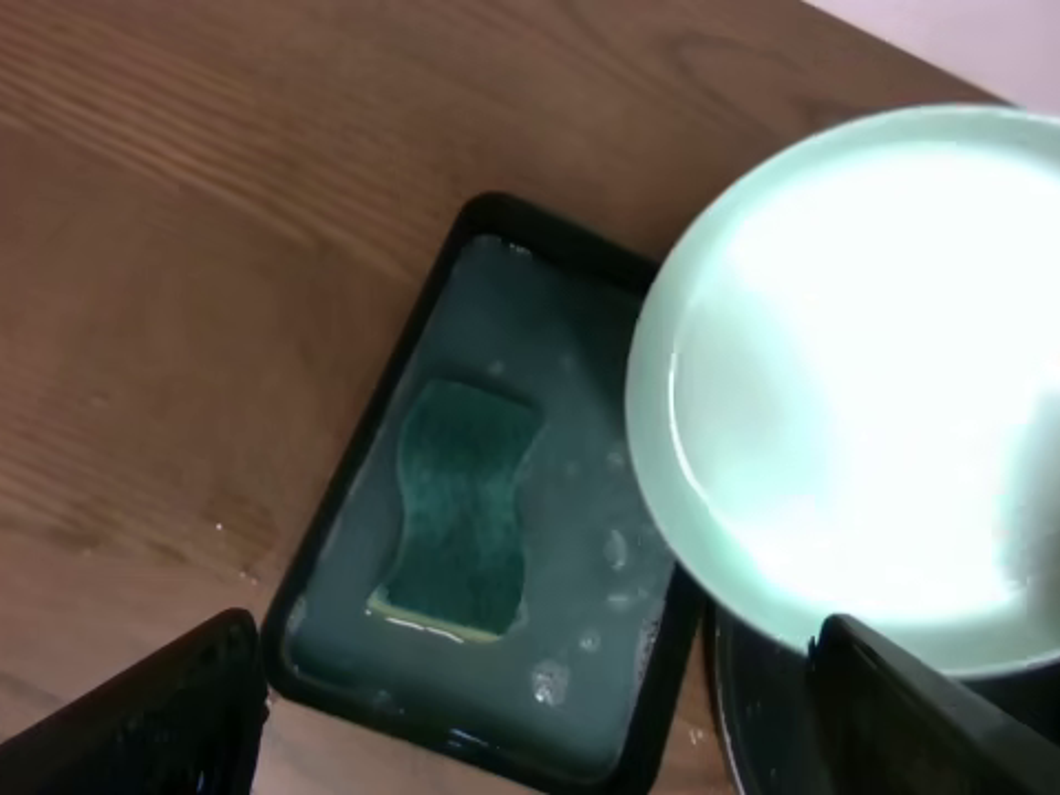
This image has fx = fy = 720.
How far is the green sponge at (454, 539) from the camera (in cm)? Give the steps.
Actual size ~ 11.7 cm
Edge pixels: (438, 627), (484, 391)
Size in the image = sqrt((484 - 438)**2 + (627 - 391)**2) = 240 px
Distance = focal length * actual size / size in the image = 720 * 11.7 / 240 = 35.1 cm
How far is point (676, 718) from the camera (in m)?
0.37
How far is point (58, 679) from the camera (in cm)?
31.2
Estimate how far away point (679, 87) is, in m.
0.49
